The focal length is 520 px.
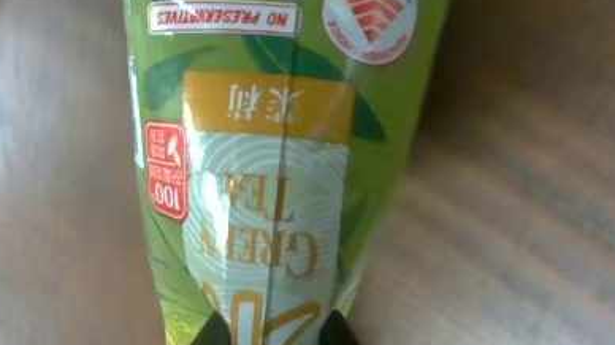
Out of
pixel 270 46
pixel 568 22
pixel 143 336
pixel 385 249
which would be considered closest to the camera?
pixel 270 46

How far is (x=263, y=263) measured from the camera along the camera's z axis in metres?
0.071

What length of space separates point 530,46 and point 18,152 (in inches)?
5.70

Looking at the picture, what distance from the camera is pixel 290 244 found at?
7.1cm

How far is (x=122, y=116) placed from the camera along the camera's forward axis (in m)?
0.141

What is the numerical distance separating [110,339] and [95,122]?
0.222 ft

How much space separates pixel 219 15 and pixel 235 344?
4.6 centimetres

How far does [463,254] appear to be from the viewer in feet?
0.406

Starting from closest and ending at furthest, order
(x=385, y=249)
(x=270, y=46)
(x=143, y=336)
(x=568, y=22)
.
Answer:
(x=270, y=46) → (x=568, y=22) → (x=385, y=249) → (x=143, y=336)

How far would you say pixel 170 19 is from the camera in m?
0.069

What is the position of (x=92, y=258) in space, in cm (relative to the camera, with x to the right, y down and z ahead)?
(-6.5, 2.6, 15.3)

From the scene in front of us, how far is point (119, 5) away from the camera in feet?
0.440

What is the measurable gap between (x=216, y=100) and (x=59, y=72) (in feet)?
0.319

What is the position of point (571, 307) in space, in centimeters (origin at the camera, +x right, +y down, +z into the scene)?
(5.9, 3.0, 12.0)

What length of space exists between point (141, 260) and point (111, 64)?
5.7cm

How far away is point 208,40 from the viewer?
0.225ft

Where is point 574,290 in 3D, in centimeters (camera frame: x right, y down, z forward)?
(5.9, 2.6, 11.9)

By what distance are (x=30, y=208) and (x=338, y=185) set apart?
0.124 m

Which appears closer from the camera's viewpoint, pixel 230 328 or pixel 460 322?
pixel 230 328

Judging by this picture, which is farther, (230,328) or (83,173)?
(83,173)

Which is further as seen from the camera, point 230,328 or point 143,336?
point 143,336

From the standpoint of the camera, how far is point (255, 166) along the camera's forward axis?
0.069 m

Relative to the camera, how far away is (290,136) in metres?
0.069
